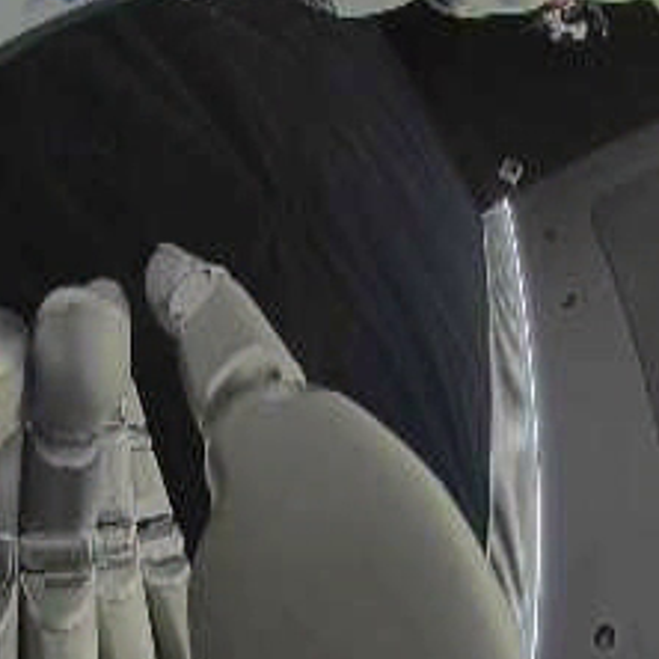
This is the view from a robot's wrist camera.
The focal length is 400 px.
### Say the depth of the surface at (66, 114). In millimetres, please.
664 millimetres

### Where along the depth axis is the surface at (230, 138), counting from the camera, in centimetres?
99.4 centimetres

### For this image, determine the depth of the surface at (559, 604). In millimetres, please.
1276 millimetres

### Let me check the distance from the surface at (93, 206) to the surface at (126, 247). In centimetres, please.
9.0 centimetres

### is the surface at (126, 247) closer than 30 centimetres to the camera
no

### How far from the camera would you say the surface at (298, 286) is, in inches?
40.4 inches

